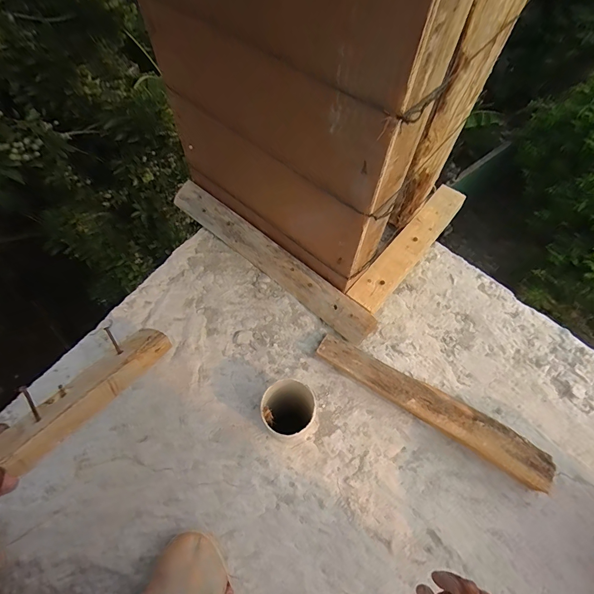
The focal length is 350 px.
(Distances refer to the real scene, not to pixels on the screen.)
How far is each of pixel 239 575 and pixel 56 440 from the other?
0.955ft

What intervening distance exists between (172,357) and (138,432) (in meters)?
0.12

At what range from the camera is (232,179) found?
0.64 metres

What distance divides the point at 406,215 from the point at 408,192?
57mm

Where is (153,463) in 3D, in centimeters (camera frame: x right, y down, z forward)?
(-21.2, 24.5, 52.0)

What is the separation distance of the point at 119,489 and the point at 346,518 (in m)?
0.32

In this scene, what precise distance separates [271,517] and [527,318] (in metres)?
0.55

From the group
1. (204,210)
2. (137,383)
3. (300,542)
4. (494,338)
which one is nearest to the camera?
(300,542)

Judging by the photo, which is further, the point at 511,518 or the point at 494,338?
the point at 494,338

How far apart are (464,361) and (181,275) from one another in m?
0.53

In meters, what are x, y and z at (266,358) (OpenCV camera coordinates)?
(-0.051, 0.103, 0.591)

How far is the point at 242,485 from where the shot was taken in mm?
510

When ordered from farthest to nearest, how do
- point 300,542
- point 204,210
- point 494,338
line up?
point 204,210, point 494,338, point 300,542

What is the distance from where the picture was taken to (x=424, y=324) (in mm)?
640

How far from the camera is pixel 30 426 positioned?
0.39 m

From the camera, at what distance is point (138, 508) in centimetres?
49.1

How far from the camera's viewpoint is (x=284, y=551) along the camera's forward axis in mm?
480

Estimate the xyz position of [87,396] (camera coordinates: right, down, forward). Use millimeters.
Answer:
(-247, 118, 417)

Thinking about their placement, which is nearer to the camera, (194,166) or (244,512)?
(244,512)

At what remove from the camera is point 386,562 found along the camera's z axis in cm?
47.7

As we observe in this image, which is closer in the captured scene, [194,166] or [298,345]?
[298,345]

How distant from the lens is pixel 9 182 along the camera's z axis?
2.01 meters

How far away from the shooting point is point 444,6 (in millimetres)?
249
